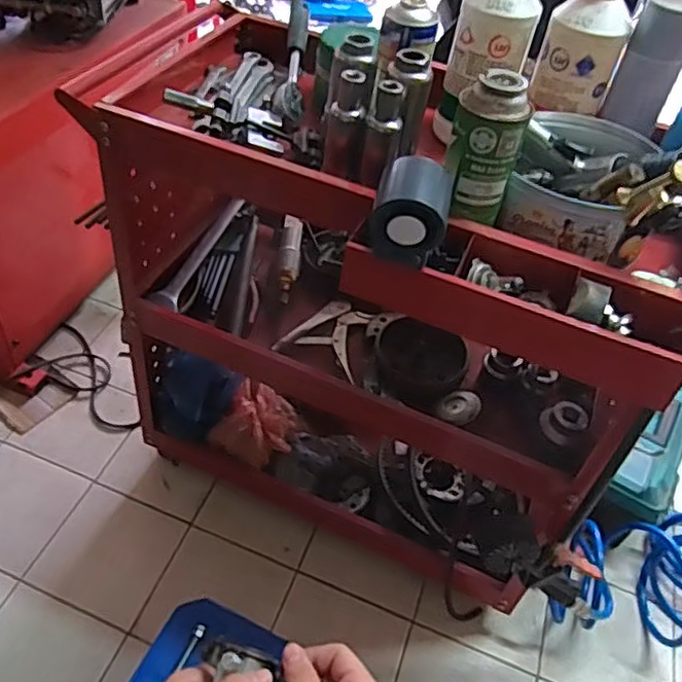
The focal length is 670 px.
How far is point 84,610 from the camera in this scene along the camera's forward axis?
1.05 meters

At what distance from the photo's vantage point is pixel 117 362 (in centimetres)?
141.1

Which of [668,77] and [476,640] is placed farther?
[476,640]

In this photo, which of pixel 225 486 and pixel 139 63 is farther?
pixel 225 486

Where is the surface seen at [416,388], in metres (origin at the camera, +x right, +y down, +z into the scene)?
(0.109, 0.069, 0.997)

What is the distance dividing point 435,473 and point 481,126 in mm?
705

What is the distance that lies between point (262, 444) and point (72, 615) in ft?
1.32

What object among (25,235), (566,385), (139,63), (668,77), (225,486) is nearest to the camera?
(668,77)

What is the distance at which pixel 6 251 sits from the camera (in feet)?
4.82

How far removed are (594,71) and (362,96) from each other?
28.0 cm

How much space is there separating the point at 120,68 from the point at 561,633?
3.594 ft

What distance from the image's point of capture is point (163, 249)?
3.315ft

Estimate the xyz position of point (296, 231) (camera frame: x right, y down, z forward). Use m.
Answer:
(-0.075, -0.183, 1.103)

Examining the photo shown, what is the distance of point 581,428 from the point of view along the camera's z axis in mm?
878

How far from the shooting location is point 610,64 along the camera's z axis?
0.77m

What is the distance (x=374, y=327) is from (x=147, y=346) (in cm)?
36.7

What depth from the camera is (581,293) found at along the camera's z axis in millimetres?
585

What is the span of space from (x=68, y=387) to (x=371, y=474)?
0.65 m

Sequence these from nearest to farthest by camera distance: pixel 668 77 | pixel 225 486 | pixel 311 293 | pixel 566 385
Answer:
pixel 668 77, pixel 566 385, pixel 311 293, pixel 225 486

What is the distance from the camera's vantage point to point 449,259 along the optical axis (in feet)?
2.09

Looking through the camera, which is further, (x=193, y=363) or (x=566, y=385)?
(x=193, y=363)

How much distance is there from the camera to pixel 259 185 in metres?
1.14

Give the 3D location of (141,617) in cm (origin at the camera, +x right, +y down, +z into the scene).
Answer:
(-31.8, 43.8, 105.4)
